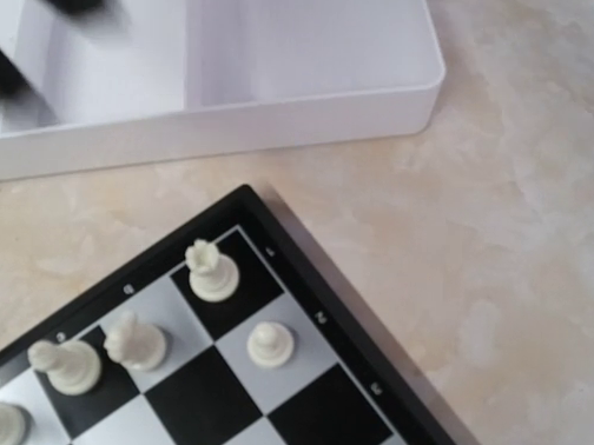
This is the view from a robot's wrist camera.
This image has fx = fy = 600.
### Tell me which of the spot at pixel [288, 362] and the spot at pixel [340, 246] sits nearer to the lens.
The spot at pixel [288, 362].

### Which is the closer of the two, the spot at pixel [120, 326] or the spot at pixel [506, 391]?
The spot at pixel [120, 326].

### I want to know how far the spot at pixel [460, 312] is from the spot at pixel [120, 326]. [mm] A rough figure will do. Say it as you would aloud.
One hundred twenty-six millimetres.

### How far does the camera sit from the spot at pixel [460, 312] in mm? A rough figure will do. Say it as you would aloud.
Two hundred twenty-eight millimetres.

